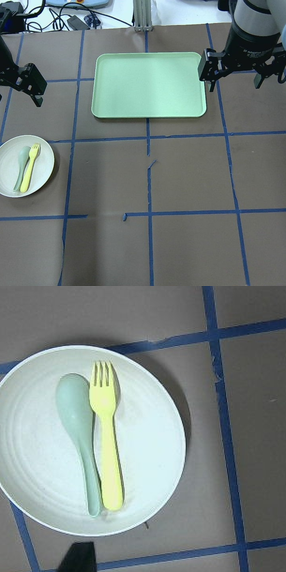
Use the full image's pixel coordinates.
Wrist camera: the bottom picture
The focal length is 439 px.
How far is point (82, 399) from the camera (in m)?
0.439
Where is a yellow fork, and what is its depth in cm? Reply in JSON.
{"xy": [110, 448], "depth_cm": 44.9}
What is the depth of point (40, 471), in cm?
47.0
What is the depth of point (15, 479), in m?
0.459
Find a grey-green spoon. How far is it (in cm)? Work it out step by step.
Position in the image: (80, 423)
Edges: (68, 374), (94, 515)
Size in the image = √((94 - 68)² + (515 - 374)²) = 143 px
Physical size ≈ 15.0 cm
Depth = focal length · physical size / size in the image = 439 · 15.0 / 143 = 46.0 cm
